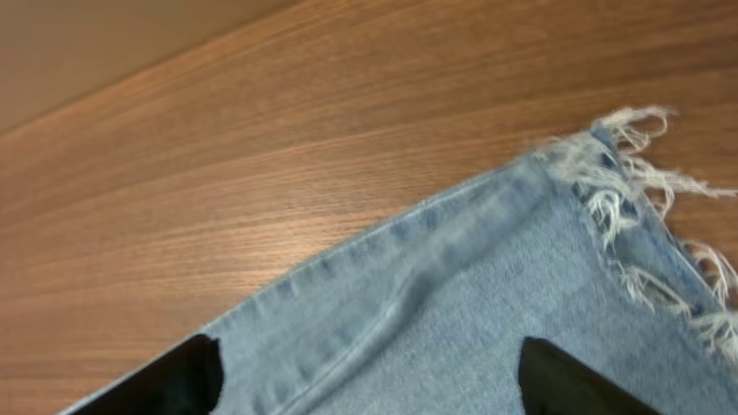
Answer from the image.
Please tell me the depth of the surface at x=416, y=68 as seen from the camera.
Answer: 21.9 cm
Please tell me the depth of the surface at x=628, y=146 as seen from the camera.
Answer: 16.6 cm
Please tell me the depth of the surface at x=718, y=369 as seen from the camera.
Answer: 14.3 cm
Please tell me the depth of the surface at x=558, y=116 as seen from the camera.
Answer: 18.1 cm
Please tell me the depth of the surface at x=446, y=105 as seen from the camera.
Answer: 20.7 cm
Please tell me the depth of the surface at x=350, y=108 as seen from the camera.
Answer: 23.5 cm
